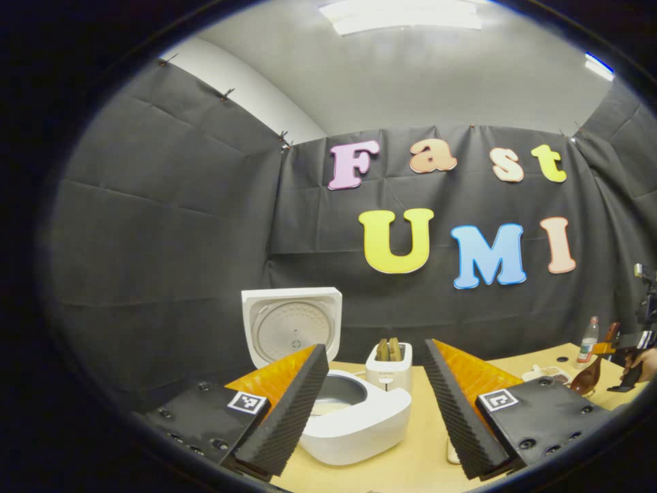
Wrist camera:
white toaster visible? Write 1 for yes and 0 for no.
1
